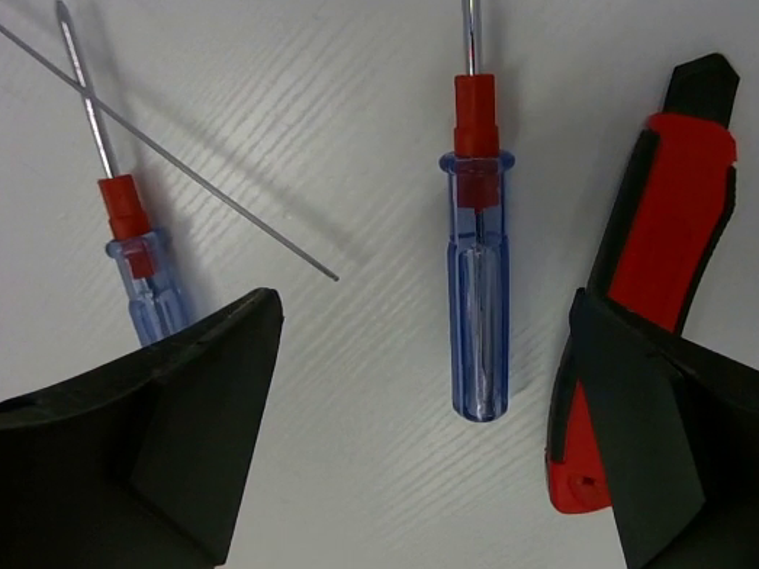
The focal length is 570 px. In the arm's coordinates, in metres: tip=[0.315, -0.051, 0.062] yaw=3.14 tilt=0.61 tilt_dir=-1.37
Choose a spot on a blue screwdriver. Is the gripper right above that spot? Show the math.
Blue screwdriver: pixel (475, 298)
Going straight down, the gripper lands at: (443, 254)
Offset right in the picture: about 0.011 m
Offset up in the picture: about -0.014 m
Picture right, in the arm's axes = (cos(yaw), sin(yaw)) = (cos(3.14), sin(3.14)) = (-1.000, 0.002)
Picture up, in the arm's axes = (-sin(yaw), cos(yaw)) = (-0.002, -1.000)
Move = offset right * picture right + offset up * picture up = 0.011 * (-1.000, 0.002) + (-0.014) * (-0.002, -1.000) = (-0.011, 0.014) m
Goal = tip + move = (0.315, -0.051) + (-0.011, 0.014) = (0.304, -0.037) m
Length of the move = sqrt((-0.011)^2 + 0.014^2) = 0.018 m
Lined up (within 0.02 m)? 0.018 < 0.02, so yes
